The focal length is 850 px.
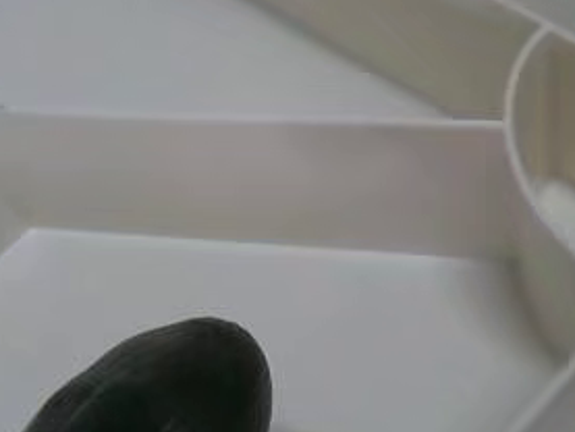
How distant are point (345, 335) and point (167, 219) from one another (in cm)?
4.1

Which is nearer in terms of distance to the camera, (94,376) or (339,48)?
(94,376)

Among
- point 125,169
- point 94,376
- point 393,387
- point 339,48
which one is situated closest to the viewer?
point 94,376

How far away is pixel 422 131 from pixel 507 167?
15mm

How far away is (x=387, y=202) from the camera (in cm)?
13.3

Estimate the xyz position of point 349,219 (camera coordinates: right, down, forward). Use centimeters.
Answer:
(1.0, 0.1, 13.8)

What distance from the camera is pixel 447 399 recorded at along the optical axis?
118 millimetres

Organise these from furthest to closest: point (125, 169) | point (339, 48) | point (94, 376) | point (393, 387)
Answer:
point (339, 48)
point (125, 169)
point (393, 387)
point (94, 376)

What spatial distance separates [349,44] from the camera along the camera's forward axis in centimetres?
18.2

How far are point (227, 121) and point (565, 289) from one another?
0.058 metres

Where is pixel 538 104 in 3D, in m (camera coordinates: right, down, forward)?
(0.040, -0.018, 0.132)

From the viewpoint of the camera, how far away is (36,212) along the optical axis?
0.164 metres

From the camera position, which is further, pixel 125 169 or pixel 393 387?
pixel 125 169

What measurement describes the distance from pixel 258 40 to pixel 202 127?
62 millimetres

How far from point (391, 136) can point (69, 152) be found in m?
0.056

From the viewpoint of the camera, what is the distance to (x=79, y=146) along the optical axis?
15.1 cm

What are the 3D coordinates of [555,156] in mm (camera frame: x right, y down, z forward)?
(45, -10, 137)

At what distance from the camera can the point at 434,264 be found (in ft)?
0.438

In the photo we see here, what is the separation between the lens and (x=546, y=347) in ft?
0.390

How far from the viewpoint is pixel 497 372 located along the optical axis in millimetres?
119

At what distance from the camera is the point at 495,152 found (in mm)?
128

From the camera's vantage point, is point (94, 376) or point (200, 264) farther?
point (200, 264)

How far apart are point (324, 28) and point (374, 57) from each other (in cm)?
1.6
